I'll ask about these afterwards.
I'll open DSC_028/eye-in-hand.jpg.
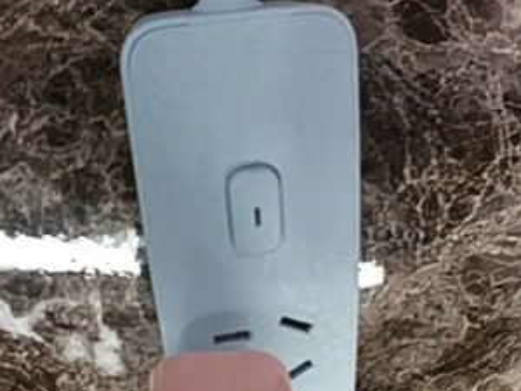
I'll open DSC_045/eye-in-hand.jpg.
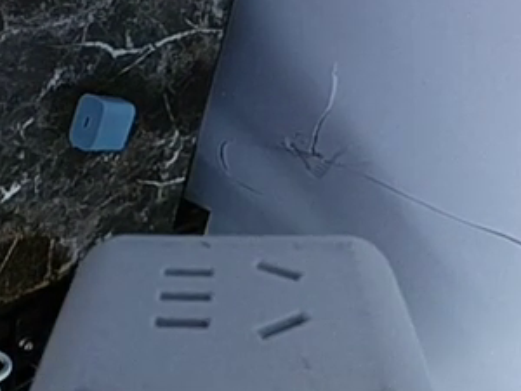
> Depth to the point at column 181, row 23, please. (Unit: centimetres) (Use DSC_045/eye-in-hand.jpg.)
52.4 centimeters
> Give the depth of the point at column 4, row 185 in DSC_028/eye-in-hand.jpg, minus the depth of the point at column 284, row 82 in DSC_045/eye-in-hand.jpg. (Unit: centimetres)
-53.3 centimeters
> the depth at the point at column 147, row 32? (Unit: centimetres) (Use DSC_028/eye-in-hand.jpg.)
9.9 centimeters
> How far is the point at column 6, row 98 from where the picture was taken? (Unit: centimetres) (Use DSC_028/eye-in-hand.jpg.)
12.3 centimeters
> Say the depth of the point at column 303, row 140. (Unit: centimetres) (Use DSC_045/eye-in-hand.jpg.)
66.9 centimeters
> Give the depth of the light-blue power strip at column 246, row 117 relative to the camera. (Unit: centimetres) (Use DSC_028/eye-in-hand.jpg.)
10.8 centimeters
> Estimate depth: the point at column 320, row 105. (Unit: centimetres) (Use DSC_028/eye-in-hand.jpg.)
11.0 centimeters
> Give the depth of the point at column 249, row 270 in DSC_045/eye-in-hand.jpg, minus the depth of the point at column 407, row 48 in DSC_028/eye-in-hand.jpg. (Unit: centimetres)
-4.4 centimeters
